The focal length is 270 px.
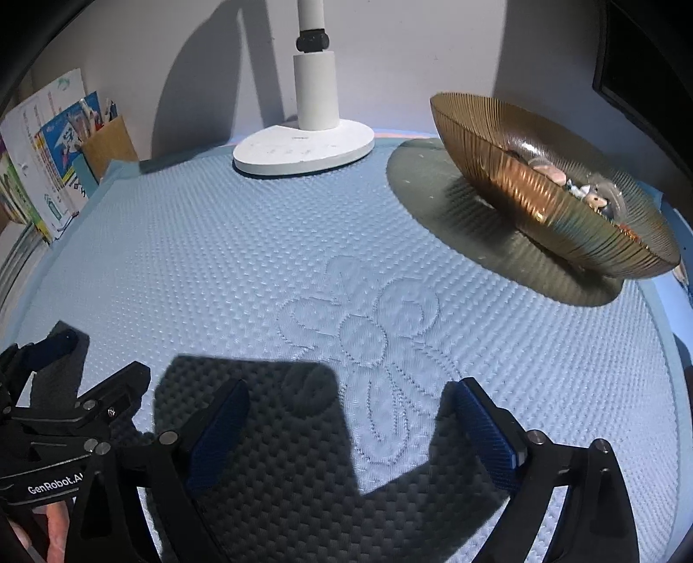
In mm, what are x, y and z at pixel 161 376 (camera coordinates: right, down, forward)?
(-102, 39, 115)

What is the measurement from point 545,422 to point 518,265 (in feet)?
0.342

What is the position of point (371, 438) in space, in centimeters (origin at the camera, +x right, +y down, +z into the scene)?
(0.9, 5.6, 10.0)

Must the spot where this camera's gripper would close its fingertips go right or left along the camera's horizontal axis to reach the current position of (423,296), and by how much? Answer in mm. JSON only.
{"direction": "right", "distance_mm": 39}

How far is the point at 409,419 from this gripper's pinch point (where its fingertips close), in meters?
0.037

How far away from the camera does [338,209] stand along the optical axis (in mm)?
187

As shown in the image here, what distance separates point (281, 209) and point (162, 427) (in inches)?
6.60

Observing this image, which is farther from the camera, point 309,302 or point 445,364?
point 309,302

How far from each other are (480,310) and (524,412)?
0.061m

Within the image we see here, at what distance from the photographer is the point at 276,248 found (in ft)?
0.543

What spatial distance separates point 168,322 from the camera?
135 mm

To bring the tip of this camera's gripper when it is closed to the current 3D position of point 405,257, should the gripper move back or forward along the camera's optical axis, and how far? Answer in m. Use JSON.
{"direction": "forward", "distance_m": 0.029}

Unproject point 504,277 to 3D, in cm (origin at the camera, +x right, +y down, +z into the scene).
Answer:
(9.8, -1.7, 14.8)

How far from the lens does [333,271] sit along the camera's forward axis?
153 millimetres

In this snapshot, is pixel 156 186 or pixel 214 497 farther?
pixel 156 186

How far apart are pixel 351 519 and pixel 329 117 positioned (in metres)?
0.343

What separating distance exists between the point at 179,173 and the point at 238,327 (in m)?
0.257

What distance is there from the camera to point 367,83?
260mm

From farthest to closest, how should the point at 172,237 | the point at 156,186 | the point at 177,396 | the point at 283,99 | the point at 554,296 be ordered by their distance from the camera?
the point at 283,99, the point at 156,186, the point at 172,237, the point at 554,296, the point at 177,396

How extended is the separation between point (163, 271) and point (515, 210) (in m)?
0.244

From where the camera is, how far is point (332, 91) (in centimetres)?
22.6

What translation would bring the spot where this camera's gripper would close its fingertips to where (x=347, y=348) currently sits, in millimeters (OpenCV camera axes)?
(-2, -16, -4)

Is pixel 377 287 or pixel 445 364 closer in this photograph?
pixel 445 364

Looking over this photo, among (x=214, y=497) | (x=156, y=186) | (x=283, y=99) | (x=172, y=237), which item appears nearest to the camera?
(x=214, y=497)

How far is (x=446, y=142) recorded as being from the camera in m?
0.159

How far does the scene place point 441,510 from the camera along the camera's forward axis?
0.080m

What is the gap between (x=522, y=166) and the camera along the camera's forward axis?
0.101 m
